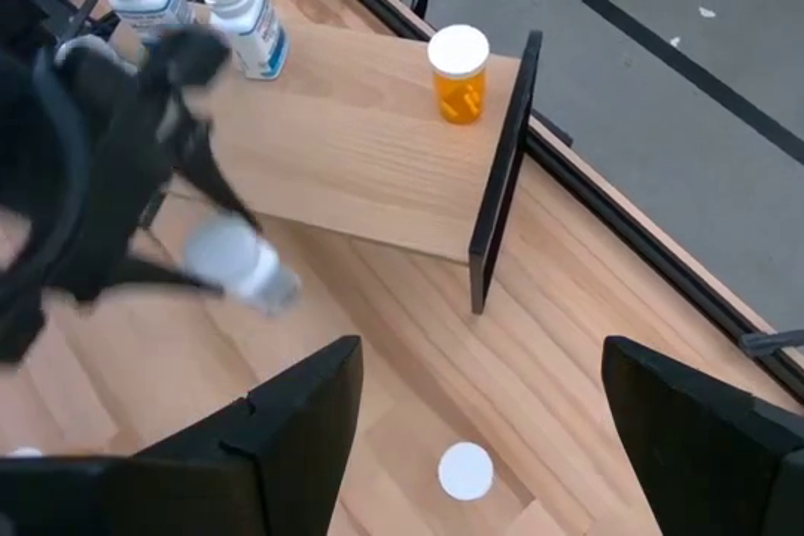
Input: To crop the orange medicine bottle at [457, 46] out of this picture while leaving the white medicine bottle at [265, 52] in, which edge, left or right, should the crop come from?
Output: Right.
Input: If the arm jogs its gripper a bit to the left in the camera image, does that move it toward or away from the white medicine bottle at [265, 52]?
Output: Toward.
